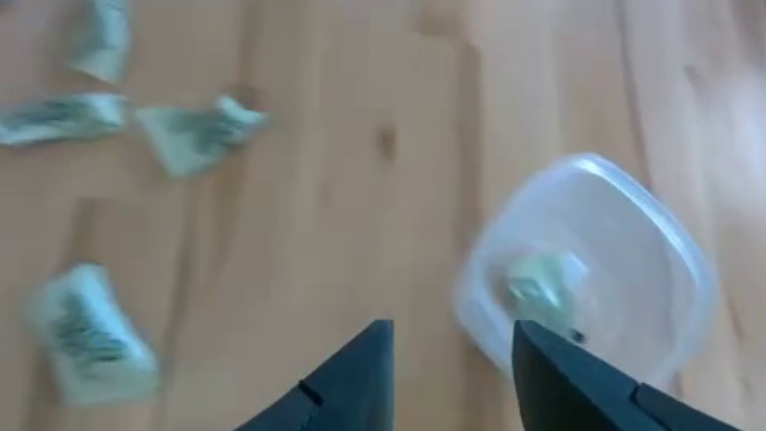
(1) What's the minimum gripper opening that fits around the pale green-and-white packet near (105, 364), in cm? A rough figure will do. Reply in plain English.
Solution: The pale green-and-white packet near (105, 364) is roughly 3 cm across.
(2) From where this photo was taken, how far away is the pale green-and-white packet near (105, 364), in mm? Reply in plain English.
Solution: The z-distance from the camera to the pale green-and-white packet near (105, 364) is 177 mm.
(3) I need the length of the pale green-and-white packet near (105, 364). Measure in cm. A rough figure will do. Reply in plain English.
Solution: From one end to the other, the pale green-and-white packet near (105, 364) is roughly 5 cm.
